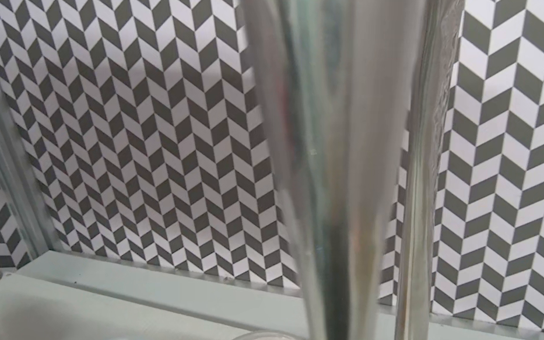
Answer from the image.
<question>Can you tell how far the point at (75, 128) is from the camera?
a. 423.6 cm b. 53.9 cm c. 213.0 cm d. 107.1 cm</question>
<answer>b</answer>
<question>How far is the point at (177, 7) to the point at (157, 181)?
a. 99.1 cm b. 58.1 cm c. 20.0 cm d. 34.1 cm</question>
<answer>c</answer>
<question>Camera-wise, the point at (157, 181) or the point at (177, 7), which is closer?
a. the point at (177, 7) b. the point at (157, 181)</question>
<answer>a</answer>
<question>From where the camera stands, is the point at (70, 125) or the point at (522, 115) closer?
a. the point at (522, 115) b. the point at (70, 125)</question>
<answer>a</answer>
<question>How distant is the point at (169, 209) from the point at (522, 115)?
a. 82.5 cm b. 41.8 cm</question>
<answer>b</answer>
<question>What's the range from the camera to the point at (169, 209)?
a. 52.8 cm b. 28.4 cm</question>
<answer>a</answer>
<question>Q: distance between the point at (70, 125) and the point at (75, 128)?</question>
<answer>0.9 cm</answer>
